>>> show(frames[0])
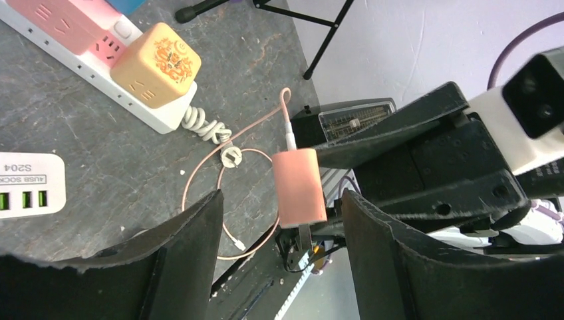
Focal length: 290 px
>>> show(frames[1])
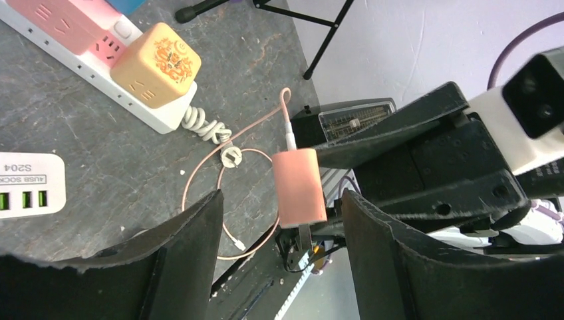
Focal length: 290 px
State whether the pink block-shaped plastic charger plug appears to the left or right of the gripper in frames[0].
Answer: left
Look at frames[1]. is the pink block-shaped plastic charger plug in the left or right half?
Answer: left
